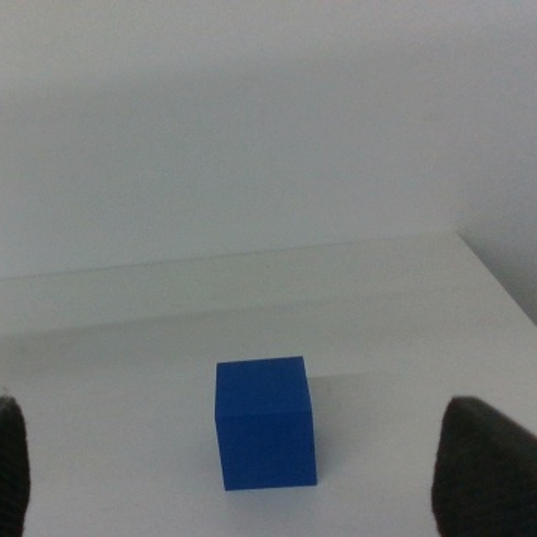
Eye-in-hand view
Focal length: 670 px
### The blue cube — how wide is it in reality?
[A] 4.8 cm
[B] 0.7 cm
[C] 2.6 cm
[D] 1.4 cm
A

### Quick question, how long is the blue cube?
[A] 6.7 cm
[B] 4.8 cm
A

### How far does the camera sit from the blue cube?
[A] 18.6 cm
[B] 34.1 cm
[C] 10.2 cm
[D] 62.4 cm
B

